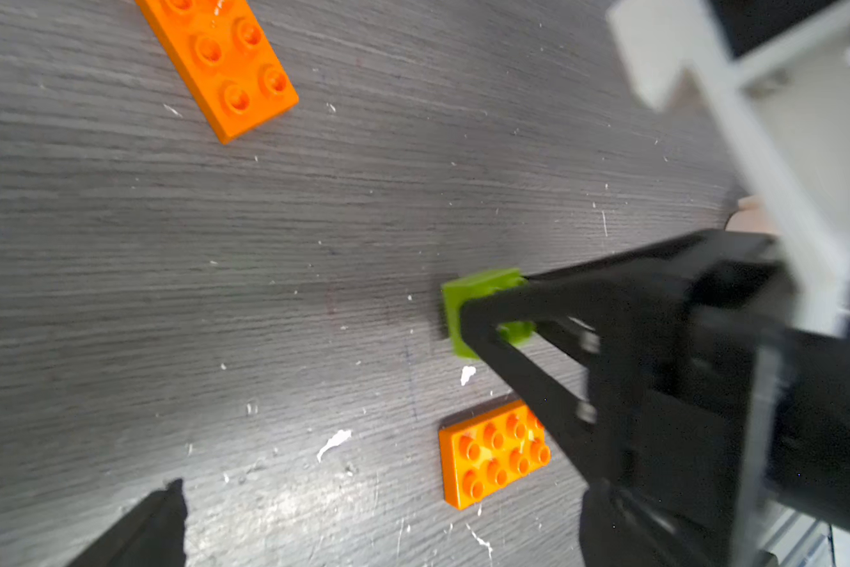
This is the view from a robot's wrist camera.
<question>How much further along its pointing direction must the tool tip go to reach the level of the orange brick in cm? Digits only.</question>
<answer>8.4</answer>
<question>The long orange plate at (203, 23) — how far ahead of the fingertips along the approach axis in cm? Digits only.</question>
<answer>9.7</answer>
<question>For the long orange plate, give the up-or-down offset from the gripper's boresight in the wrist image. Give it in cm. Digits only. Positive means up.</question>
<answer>+9.3</answer>
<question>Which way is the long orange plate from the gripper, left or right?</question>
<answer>left</answer>
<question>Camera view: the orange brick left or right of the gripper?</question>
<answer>right</answer>
